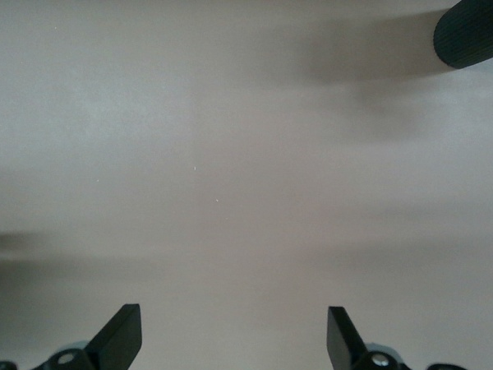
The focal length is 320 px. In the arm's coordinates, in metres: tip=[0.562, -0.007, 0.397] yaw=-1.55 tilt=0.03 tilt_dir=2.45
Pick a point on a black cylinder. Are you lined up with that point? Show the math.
Black cylinder: pixel (478, 30)
Going straight down, the gripper lands at: (254, 200)
Gap right in the picture ≈ 0.281 m
Gap up in the picture ≈ 0.230 m
Picture right, in the arm's axes = (cos(yaw), sin(yaw)) = (cos(-1.55), sin(-1.55)) = (0.021, -1.000)
Picture up, in the arm's axes = (-sin(yaw), cos(yaw)) = (1.000, 0.021)
Move = gap right * picture right + gap up * picture up = 0.281 * (0.021, -1.000) + 0.230 * (1.000, 0.021) = (0.236, -0.276) m
Target = tip + move = (0.562, -0.007) + (0.236, -0.276) = (0.798, -0.283) m
Length of the move = sqrt(0.236^2 + (-0.276)^2) = 0.363 m
Lined up (within 0.02 m)? 0.363 >= 0.02, so no
